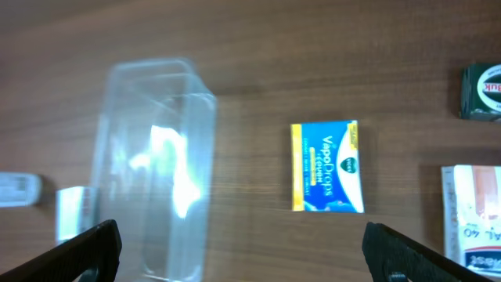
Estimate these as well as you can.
Operator: Suppose the robot wants the blue box at pixel column 326, row 168 dead centre in its view. Should it rotate the camera right or left?
Robot: Right
Operator: A puck slides from the blue box at pixel column 326, row 168 horizontally toward the right border of the image. Will it go over the image's central vertical line?
Robot: No
Operator: After spinning the image a half circle, would the container at pixel column 152, row 169 lie right or left of centre?
Robot: Right
